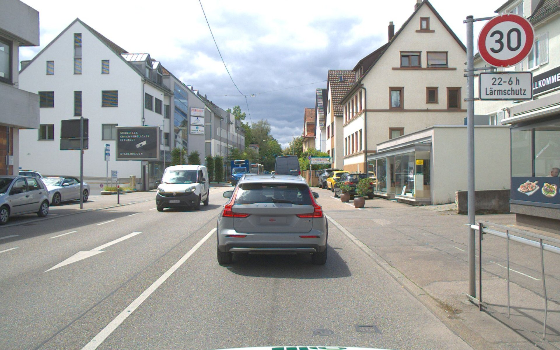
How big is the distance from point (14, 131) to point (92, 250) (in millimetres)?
14363

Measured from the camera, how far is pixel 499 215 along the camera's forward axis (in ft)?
51.9

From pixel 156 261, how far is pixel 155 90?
46.3 metres

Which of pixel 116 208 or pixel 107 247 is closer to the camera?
pixel 107 247

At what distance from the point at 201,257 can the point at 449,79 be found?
30.5 meters

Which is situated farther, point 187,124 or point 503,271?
point 187,124

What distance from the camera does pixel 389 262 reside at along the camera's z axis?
8.00 meters

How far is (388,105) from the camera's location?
34706 millimetres

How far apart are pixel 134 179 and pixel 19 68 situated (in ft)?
64.6

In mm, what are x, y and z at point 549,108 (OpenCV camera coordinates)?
(5955, -1362, 10594)

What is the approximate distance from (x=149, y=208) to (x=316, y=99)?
53039 millimetres

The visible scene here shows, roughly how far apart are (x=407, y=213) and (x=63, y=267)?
40.7ft

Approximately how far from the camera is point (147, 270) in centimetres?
741

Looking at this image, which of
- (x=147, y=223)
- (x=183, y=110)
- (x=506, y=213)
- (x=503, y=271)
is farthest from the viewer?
(x=183, y=110)

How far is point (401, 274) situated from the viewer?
709 centimetres

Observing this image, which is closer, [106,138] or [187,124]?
[106,138]

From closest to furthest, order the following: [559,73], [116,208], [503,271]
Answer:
1. [503,271]
2. [559,73]
3. [116,208]

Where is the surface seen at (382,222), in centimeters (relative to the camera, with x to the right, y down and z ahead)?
(297, 147, 1425)

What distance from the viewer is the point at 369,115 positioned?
3466cm

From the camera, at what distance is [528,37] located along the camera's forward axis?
5244mm

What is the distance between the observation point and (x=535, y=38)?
17.1ft

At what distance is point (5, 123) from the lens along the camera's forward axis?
1928 cm

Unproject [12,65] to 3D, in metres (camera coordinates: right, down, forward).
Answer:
(-11.97, -4.46, 20.70)
